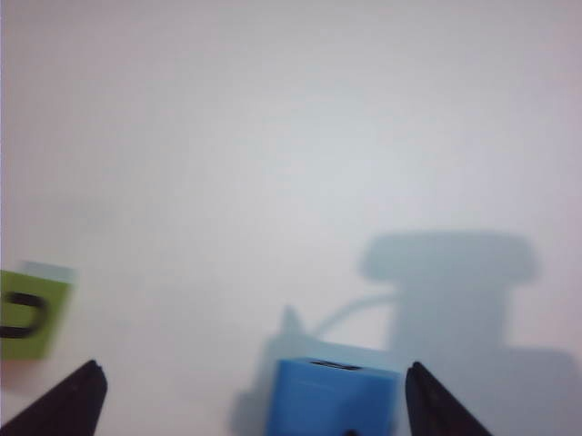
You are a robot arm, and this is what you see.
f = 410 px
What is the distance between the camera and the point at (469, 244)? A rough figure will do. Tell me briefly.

It's 22 cm away.

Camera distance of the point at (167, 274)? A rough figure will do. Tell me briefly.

Looks like 27 cm.

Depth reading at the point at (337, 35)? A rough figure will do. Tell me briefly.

Roughly 29 cm.

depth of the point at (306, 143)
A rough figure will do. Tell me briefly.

27 cm.

